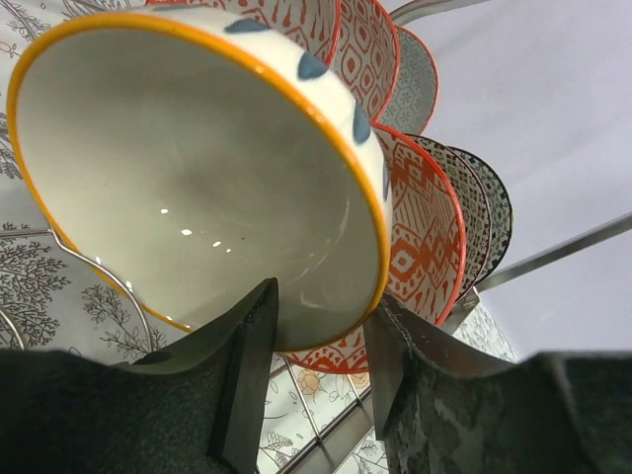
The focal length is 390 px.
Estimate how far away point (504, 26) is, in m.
0.474
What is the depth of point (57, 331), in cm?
15.9
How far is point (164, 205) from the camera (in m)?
0.147
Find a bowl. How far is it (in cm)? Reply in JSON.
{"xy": [202, 160], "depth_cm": 13.7}
